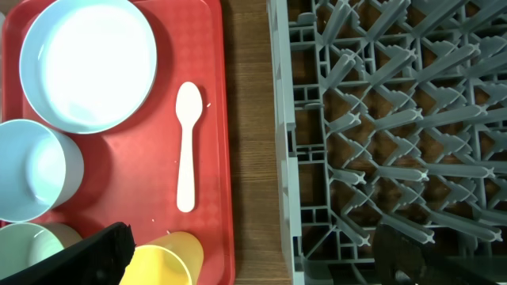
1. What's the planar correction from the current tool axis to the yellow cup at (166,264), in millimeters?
Left by 103 millimeters; down by 193 millimeters.
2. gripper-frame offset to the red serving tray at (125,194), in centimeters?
Left by 16.3 centimeters; down by 12.7 centimeters; forward by 19.8 centimeters.
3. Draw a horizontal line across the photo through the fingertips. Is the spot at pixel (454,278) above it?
No.
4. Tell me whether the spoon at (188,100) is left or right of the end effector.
Left.
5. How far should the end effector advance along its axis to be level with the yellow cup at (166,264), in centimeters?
14.8 centimeters.
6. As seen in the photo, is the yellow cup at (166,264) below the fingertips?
Yes.
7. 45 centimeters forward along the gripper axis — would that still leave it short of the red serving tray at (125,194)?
No.
